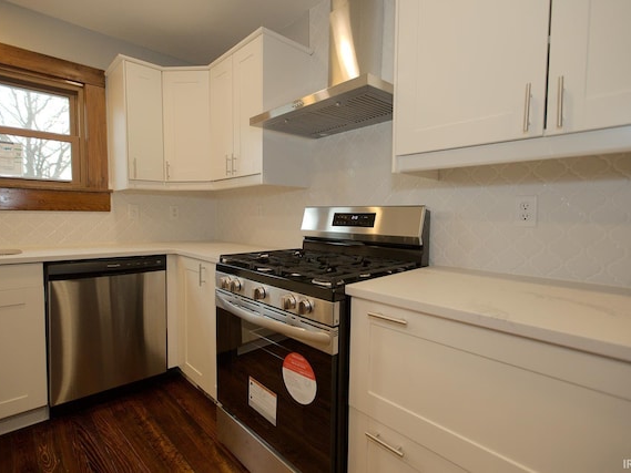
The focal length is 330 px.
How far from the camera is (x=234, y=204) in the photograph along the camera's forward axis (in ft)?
9.41

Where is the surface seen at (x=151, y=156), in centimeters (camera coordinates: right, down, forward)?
(-121, -59, 236)

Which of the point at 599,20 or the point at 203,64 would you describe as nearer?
the point at 599,20

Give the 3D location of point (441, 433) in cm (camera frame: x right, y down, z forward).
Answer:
(35, 54, 92)

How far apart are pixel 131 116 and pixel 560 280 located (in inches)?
103

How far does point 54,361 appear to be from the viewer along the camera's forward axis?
5.78ft

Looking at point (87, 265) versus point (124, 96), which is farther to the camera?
point (124, 96)

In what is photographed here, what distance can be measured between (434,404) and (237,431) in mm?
1012

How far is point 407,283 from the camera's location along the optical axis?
1190mm

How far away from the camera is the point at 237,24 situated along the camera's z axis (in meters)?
2.33

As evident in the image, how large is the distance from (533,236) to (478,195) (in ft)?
0.88

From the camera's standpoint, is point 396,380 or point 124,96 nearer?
point 396,380

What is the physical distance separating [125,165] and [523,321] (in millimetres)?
2453

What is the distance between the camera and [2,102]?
2.10m

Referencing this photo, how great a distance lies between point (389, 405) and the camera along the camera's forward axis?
1.03 meters

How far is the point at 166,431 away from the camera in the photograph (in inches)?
68.3

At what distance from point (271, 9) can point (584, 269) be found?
225 cm

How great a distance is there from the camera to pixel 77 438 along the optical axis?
5.42 feet

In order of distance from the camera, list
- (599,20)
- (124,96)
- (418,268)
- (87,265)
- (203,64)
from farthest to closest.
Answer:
1. (203,64)
2. (124,96)
3. (87,265)
4. (418,268)
5. (599,20)

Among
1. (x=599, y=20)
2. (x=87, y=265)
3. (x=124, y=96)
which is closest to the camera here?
(x=599, y=20)

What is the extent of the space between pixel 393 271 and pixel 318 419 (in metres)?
0.63

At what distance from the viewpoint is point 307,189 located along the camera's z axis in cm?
221

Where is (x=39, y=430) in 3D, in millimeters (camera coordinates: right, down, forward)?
(-1490, 1046, 1707)
